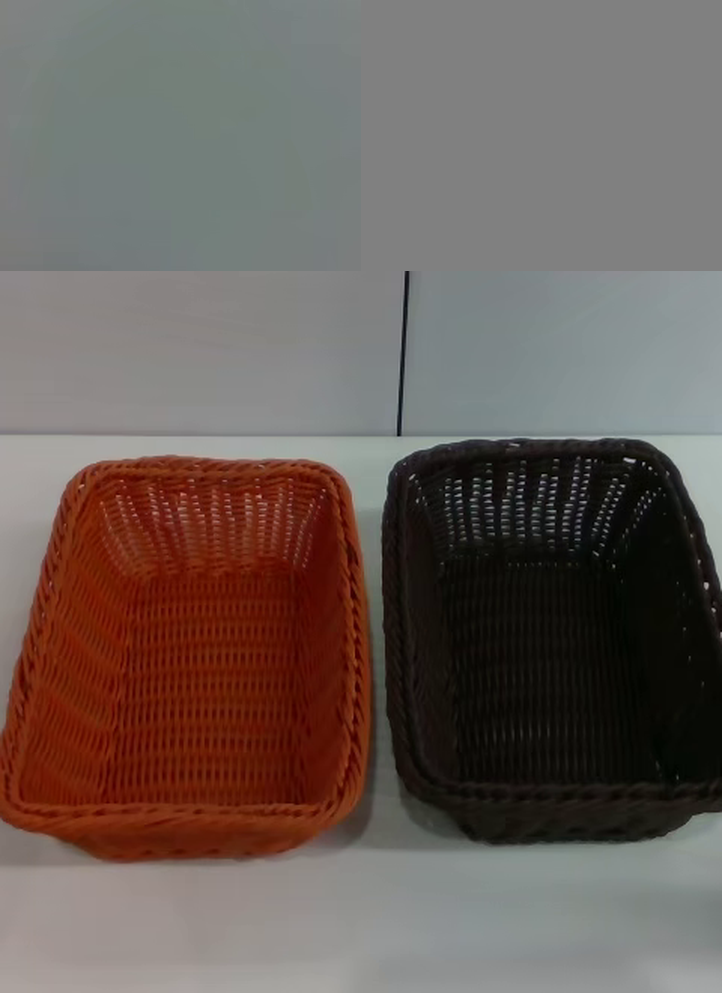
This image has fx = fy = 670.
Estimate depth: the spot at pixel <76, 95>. 22.0 inches
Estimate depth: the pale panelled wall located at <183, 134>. 20.8 inches
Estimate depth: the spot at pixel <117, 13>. 22.0 inches
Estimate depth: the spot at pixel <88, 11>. 22.3 inches
